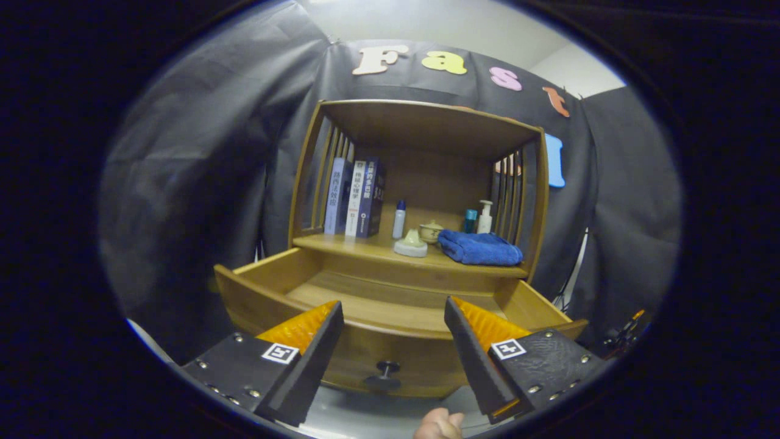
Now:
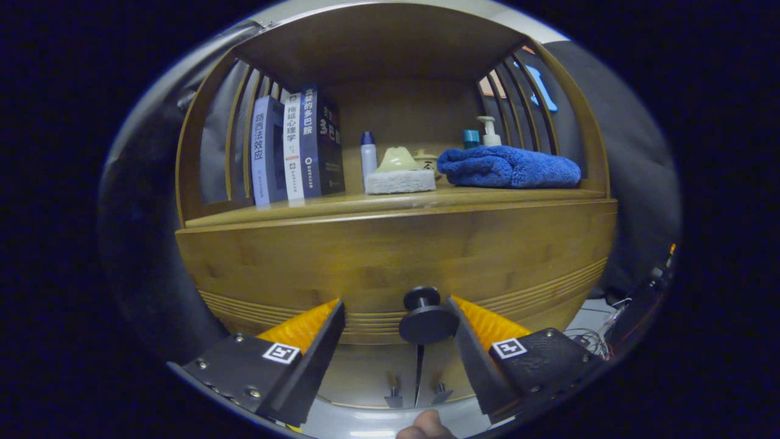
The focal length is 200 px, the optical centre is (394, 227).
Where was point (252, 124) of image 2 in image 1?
[331, 177]
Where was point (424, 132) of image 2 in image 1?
[441, 203]
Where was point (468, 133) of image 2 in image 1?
[469, 212]
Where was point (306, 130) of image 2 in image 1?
[365, 195]
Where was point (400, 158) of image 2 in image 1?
[413, 238]
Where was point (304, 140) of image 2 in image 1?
[363, 201]
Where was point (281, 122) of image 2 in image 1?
[349, 181]
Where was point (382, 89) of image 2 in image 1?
[422, 162]
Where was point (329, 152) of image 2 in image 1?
[376, 209]
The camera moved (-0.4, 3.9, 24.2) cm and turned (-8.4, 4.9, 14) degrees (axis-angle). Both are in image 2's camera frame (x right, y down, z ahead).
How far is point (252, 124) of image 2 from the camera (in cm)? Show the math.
Match in image 1: (331, 177)
Lens distortion: too large to triangulate
Estimated depth ≈ 25.1 cm
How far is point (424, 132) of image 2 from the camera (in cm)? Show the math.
Match in image 1: (441, 203)
Lens distortion: too large to triangulate
Estimated depth ≈ 44.7 cm
